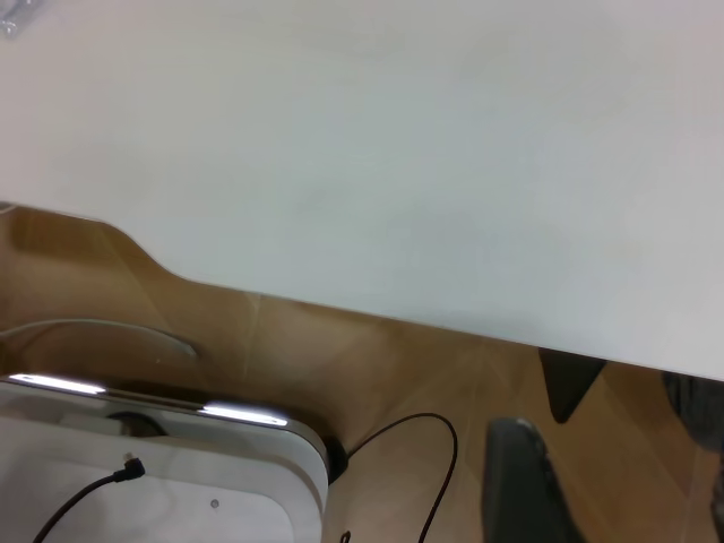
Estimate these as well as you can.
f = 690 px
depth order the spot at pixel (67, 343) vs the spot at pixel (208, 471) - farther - The spot at pixel (67, 343).
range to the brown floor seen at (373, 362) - 1177 mm.
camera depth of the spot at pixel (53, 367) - 1167 mm.
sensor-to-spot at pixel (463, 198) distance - 412 mm.
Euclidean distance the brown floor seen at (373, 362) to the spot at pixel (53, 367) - 539 mm.
